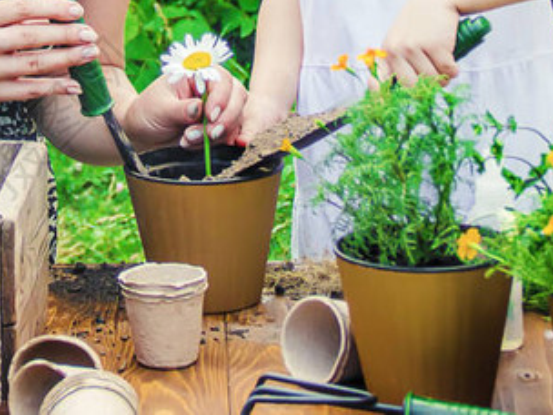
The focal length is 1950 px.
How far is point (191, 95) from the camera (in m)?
2.054
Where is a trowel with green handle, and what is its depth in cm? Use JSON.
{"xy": [97, 91], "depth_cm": 193.3}
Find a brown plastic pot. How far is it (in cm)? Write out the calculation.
Location: (426, 328)
Edge pixels: (341, 283), (499, 359)
Apparent span = √((499 − 341)² + (359 − 283)²) = 175 px
True span ≈ 14.6 cm
Distance = focal length × true span / apparent span = 1950 × 14.6 / 175 = 162.7 cm
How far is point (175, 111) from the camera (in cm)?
204.6
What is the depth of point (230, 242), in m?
1.886
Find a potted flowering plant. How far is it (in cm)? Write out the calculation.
Location: (413, 246)
Edge pixels: (373, 50), (435, 395)
Apparent span = √((435 − 373)² + (395 − 50)²) = 351 px
True span ≈ 29.3 cm
Distance = focal length × true span / apparent span = 1950 × 29.3 / 351 = 162.8 cm
